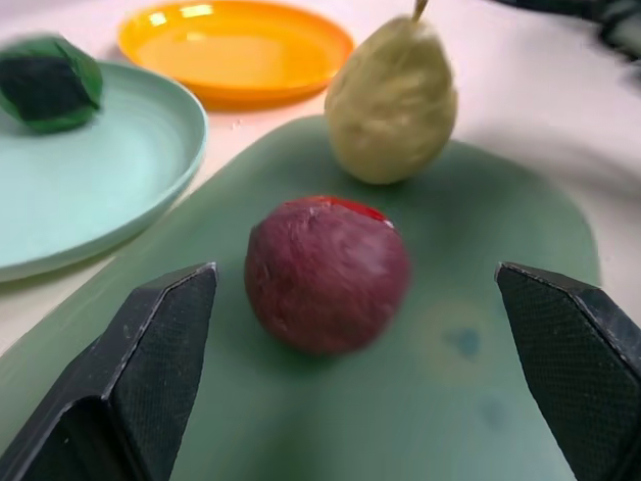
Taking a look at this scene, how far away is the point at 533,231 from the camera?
224mm

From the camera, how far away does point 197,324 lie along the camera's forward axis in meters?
0.09

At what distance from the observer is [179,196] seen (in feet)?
0.68

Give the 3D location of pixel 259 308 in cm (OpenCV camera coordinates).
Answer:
(-2.1, 2.4, 13.9)

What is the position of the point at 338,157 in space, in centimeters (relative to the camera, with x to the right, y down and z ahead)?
(1.0, -4.5, 22.0)

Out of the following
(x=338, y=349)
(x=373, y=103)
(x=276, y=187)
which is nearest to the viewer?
(x=338, y=349)

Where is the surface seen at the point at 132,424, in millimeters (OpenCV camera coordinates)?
(-28, 28, 60)

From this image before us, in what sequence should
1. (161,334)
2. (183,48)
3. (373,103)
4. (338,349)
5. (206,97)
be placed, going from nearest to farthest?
(161,334) → (338,349) → (373,103) → (206,97) → (183,48)

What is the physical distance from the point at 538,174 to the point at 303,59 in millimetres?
221

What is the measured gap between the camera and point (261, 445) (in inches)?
5.22

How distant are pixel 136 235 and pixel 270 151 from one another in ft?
0.33

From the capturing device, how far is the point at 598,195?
25.7 cm

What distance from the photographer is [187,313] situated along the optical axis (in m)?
0.08

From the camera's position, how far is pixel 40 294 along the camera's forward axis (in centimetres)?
17.0

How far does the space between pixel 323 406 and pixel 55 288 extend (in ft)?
0.41

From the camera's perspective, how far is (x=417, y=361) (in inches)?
6.34

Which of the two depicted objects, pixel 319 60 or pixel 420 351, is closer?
pixel 420 351

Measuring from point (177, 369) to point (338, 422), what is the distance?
0.274 feet

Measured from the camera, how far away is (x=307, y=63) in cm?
35.7

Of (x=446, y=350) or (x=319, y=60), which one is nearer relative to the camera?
(x=446, y=350)

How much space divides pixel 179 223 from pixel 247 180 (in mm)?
49

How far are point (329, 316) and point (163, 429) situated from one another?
0.07 metres

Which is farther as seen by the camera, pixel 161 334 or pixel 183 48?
pixel 183 48
